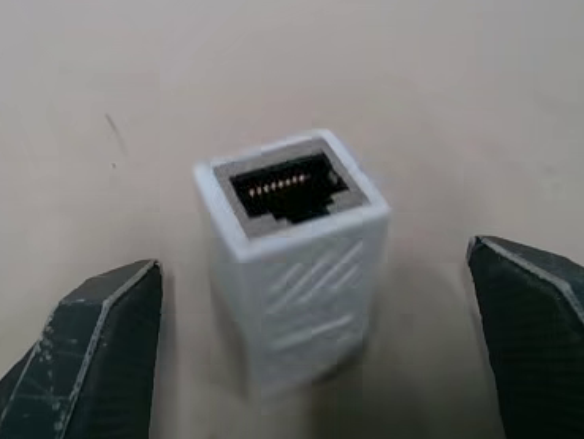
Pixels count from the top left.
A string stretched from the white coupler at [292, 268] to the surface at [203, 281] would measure 3 cm.
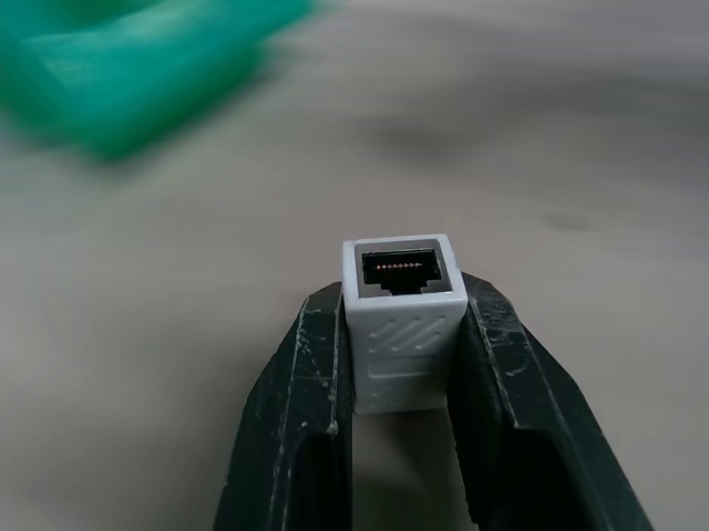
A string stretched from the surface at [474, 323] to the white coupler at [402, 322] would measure 1 cm.
